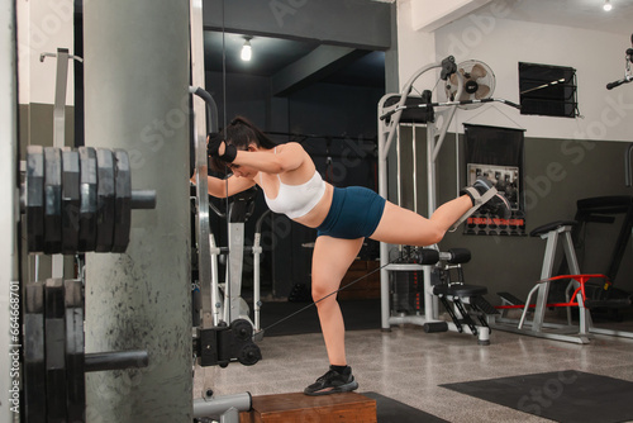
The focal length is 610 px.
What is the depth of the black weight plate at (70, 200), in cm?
103.6
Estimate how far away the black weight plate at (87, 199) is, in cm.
104.7
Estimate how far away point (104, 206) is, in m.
1.059
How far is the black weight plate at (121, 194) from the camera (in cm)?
107.7
